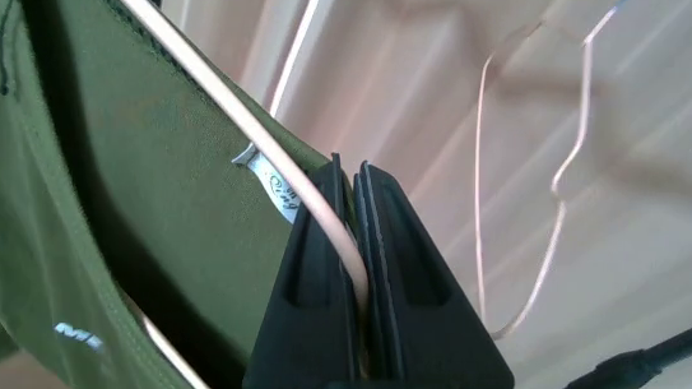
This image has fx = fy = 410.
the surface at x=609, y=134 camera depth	21.5 inches.
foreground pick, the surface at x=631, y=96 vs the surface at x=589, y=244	The surface at x=631, y=96.
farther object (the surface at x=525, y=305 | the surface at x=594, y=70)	The surface at x=525, y=305.
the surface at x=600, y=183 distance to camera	22.8 inches.
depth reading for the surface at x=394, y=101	25.2 inches.
